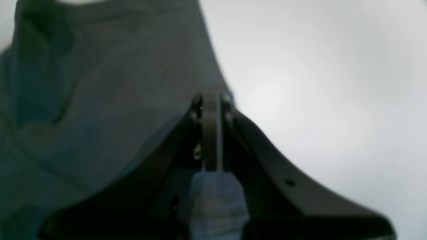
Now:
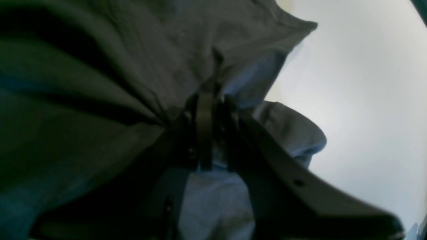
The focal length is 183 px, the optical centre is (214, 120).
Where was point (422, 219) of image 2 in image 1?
out of view
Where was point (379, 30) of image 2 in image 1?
[410, 87]
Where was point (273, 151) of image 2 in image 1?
on the gripper
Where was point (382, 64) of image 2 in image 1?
[421, 136]
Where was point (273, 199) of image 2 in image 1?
on the gripper
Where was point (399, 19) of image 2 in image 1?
out of view
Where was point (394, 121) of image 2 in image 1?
out of view
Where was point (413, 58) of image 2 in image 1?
out of view
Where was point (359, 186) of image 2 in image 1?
out of view
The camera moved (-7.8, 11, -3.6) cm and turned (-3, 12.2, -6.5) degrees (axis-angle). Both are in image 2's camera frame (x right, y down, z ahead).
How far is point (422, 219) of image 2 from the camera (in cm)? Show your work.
Match in image 1: out of view, so can't triangulate
Estimated depth ≈ 28.3 cm
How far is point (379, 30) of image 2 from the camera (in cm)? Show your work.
Match in image 1: (410, 87)
Lens distortion: too large to triangulate
Estimated depth ≈ 27.0 cm
